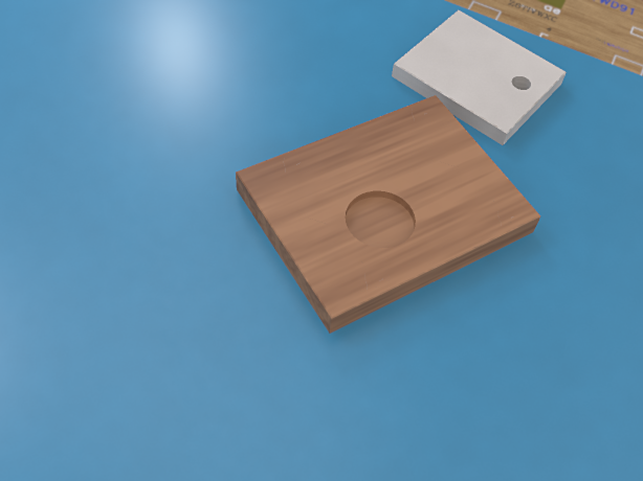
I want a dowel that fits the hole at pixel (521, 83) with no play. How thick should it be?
approx. 1 centimetre
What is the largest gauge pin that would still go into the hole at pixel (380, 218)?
approx. 3 centimetres
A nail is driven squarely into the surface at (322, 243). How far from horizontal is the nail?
approx. 90°
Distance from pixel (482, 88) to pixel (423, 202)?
approx. 8 centimetres
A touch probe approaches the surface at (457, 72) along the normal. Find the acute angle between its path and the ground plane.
approx. 90°
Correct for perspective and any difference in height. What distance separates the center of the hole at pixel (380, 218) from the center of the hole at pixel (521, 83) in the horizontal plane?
approx. 12 centimetres
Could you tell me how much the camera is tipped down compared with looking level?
approx. 55°
